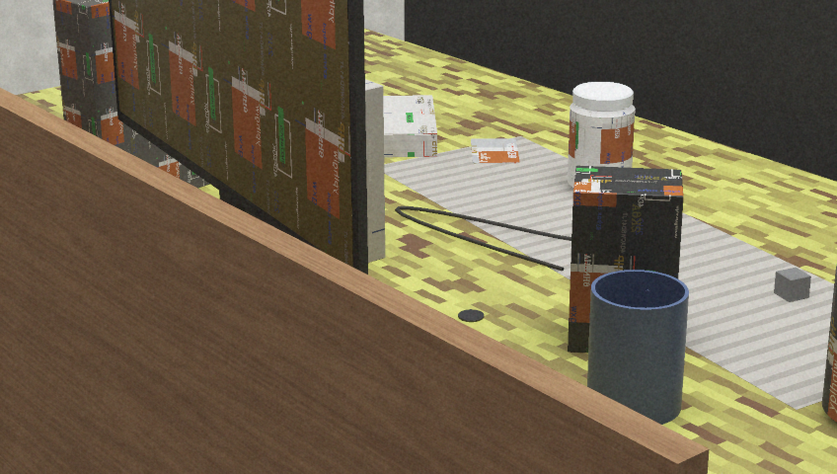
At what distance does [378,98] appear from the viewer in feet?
4.885

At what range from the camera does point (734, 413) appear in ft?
4.131

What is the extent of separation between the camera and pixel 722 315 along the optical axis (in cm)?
142.8

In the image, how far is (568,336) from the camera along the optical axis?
1390 mm

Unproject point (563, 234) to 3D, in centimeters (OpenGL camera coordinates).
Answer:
(14.7, 0.3, -161.0)

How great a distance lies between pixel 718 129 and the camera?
200.5 cm

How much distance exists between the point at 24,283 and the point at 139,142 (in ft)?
1.610

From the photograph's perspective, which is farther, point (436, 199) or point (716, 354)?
point (436, 199)

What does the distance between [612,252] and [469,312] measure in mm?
170

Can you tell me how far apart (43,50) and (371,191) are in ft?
8.386

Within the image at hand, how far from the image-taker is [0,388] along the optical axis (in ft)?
4.212

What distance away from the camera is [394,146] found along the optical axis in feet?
5.992

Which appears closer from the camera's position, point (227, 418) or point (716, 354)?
point (227, 418)

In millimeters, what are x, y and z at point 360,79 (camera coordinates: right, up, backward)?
(-42, 115, -1156)

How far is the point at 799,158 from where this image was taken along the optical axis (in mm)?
1913

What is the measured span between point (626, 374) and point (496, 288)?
11.13 inches

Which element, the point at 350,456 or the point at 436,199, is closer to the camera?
the point at 350,456
